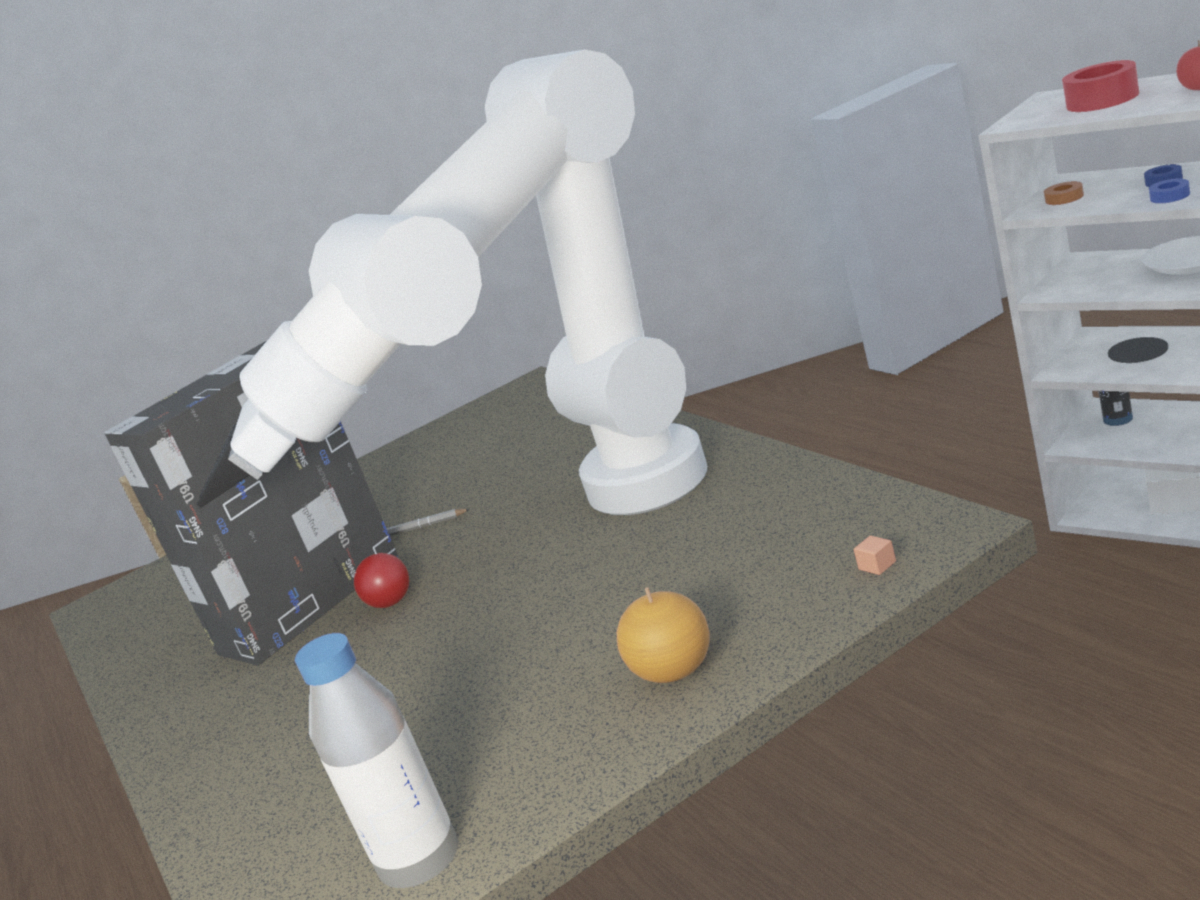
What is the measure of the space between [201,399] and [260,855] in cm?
36.0

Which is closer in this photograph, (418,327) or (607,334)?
(418,327)

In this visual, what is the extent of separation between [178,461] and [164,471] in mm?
14

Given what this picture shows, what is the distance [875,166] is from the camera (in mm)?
3036

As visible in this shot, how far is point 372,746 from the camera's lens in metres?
0.69

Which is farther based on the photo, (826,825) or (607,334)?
(826,825)

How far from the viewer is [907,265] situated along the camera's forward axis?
3.15 meters

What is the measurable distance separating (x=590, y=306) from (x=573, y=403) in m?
0.09

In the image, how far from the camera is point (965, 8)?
315.7 centimetres

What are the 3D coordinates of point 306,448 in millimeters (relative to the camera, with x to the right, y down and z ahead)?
(-246, -1, 1046)

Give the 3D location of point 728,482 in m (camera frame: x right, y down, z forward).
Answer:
(0.109, 0.028, 1.060)

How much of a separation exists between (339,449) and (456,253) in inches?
12.59

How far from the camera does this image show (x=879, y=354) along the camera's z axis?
3.23 meters

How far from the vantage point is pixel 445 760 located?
82.3 cm

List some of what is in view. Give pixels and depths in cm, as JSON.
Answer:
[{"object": "cube", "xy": [874, 555], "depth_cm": 85.7}, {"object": "ball", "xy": [381, 580], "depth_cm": 101.7}]

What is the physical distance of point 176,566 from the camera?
101.7 cm

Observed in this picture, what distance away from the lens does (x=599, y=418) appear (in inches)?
40.59

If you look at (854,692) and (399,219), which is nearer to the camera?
(399,219)
